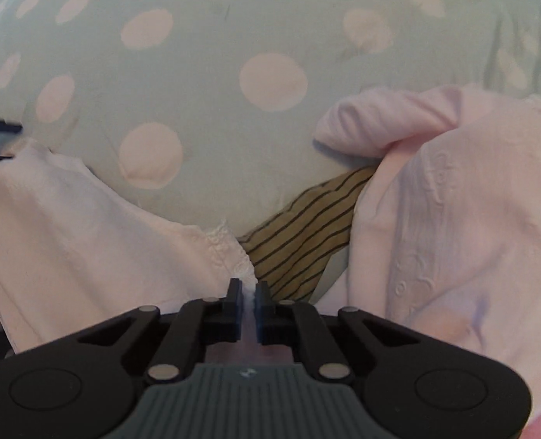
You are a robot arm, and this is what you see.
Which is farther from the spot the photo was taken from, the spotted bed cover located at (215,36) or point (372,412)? the spotted bed cover located at (215,36)
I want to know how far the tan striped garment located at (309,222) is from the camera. 7.9 inches
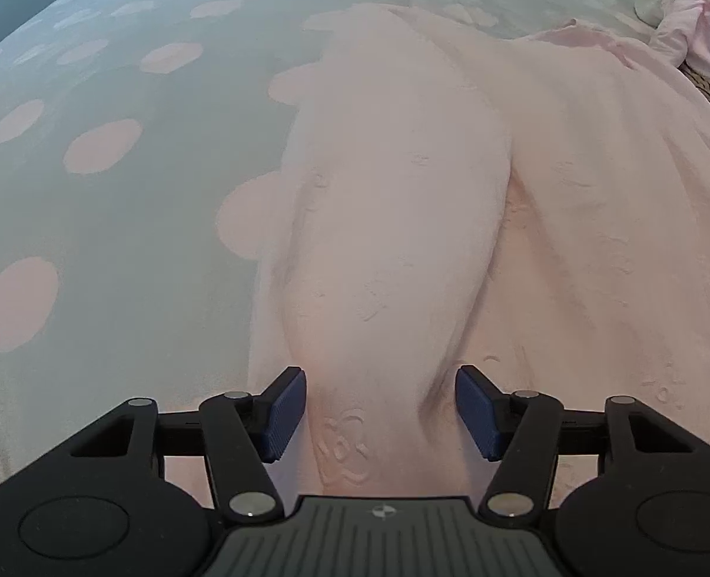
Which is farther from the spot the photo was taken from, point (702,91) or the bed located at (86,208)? point (702,91)
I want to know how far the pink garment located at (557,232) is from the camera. 8.1 inches
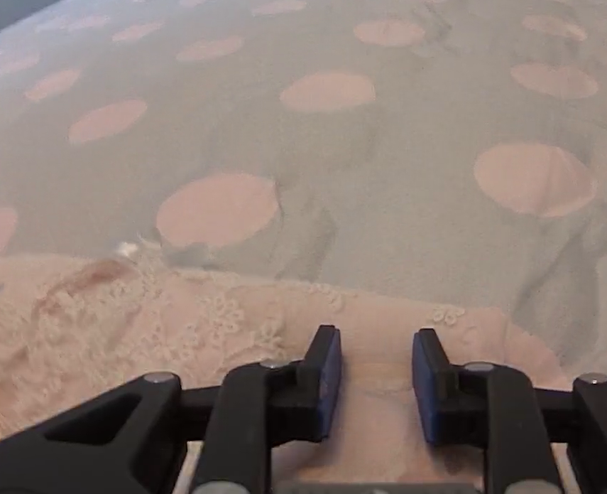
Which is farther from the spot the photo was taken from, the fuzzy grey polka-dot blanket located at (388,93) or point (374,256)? the fuzzy grey polka-dot blanket located at (388,93)
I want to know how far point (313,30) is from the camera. 19.8 inches
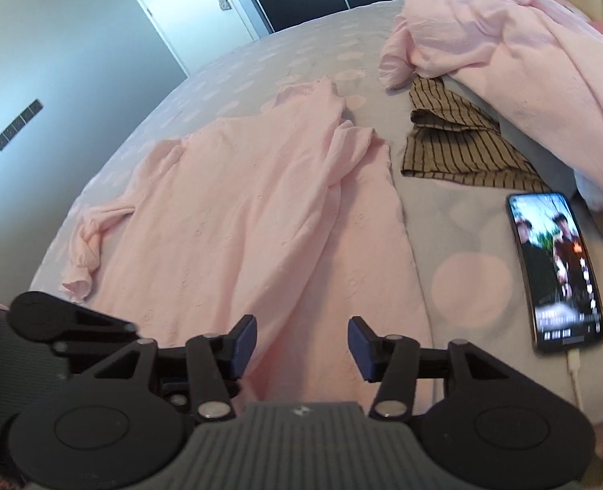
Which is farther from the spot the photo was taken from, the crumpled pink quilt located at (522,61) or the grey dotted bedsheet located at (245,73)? the grey dotted bedsheet
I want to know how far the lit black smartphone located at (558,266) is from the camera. 6.9 inches
